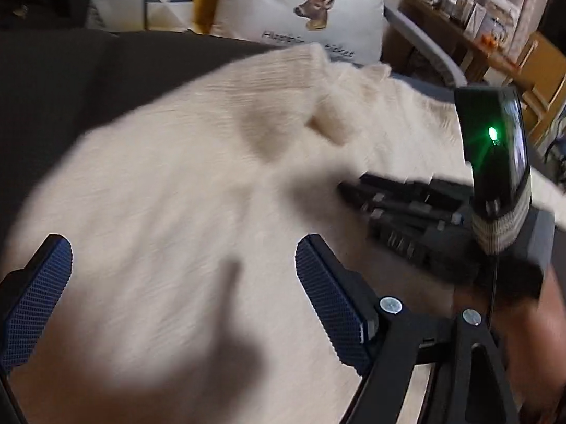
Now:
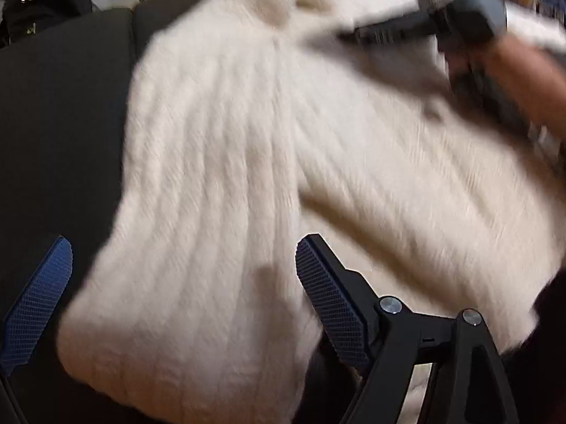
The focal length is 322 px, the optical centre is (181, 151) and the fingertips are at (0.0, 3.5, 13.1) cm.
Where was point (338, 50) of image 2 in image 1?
[331, 221]
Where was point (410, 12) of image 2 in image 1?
[446, 210]
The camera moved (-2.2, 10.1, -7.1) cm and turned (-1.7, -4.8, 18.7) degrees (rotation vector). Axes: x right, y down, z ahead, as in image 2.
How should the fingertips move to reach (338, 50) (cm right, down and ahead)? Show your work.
In image 1: (331, 221)
Lens distortion: too large to triangulate
Estimated depth ≈ 26.2 cm
Right of the camera ≈ 14.6 cm
Down from the camera ≈ -9.3 cm
Offset = (right, down, depth) - fingertips = (14.6, -9.3, 26.2) - (0.0, 3.5, 13.1) = (14.6, -12.8, 13.1) cm
Between the fingers? no
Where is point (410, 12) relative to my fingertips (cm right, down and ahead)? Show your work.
In image 1: (446, 210)
Lens distortion: too large to triangulate
Estimated depth ≈ 18.8 cm
Right of the camera ≈ 18.1 cm
Down from the camera ≈ -11.0 cm
Offset = (right, down, depth) - fingertips = (18.1, -11.0, 18.8) - (0.0, 3.5, 13.1) = (18.1, -14.5, 5.7) cm
Between the fingers? no
